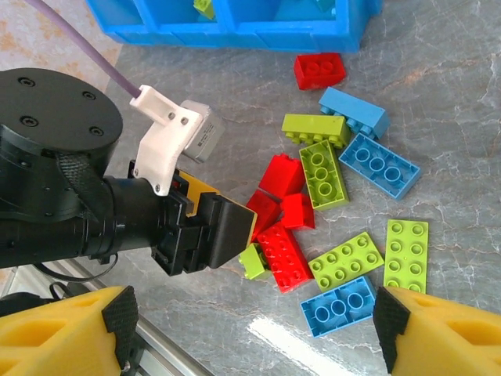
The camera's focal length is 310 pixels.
Q1. From the middle of the image, which direction, left or right, should a sideways sweep go so that it reaches the border having never met the light blue brick @ (385, 168)?
A1. left

Q2. If the lime-green studded plastic brick @ (357, 256) were knocked straight sideways toward the farther of the photo's left and right edges, which edge would it head for, right or left?
A2. left

